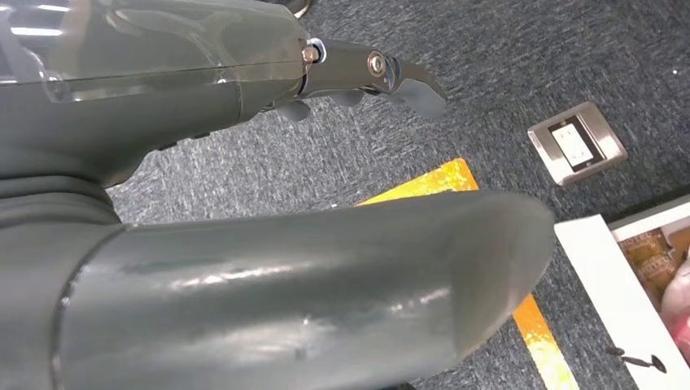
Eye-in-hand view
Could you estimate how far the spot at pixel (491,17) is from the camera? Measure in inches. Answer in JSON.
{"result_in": 31.4}
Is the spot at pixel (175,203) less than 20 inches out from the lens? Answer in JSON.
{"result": false}
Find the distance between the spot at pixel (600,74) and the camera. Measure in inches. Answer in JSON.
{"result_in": 28.3}
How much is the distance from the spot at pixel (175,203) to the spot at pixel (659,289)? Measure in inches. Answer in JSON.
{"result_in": 42.9}
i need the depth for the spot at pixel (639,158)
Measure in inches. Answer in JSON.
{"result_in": 26.6}
